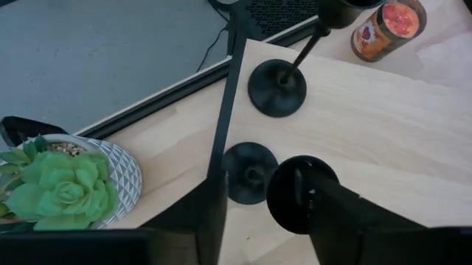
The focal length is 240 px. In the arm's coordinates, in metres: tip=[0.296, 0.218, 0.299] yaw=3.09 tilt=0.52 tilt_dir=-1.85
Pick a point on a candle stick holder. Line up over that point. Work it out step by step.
Candle stick holder: at (277, 83)
Going straight down, the gripper lands at: (229, 174)
Offset right in the image ≈ 0.052 m
Offset up in the image ≈ 0.101 m
Image right, in the arm's axes = (cos(yaw), sin(yaw)) = (cos(3.09), sin(3.09)) = (-0.999, 0.052)
Image up, in the arm's axes = (-sin(yaw), cos(yaw)) = (-0.052, -0.999)
Move = offset right * image right + offset up * image up = 0.052 * (-0.999, 0.052) + 0.101 * (-0.052, -0.999) = (-0.057, -0.098) m
New position = tip + move = (0.296, 0.218) + (-0.057, -0.098) = (0.239, 0.120) m
Distance to move = sqrt((-0.057)^2 + (-0.098)^2) = 0.113 m
Lined up already (within 0.02 m)? 0.113 >= 0.02, so no
